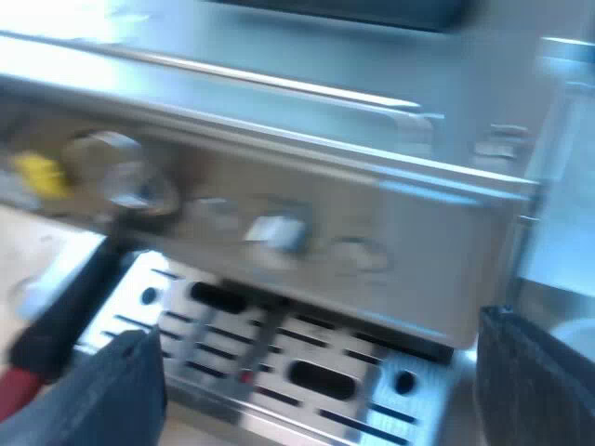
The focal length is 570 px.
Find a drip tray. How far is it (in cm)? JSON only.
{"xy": [316, 376], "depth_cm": 41.1}
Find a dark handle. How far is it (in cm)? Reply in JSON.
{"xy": [58, 321], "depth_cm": 45.2}
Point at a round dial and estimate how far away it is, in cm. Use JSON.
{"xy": [125, 181], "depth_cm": 24.5}
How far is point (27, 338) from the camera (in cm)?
44.4
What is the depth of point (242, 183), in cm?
21.5
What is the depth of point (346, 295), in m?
0.237
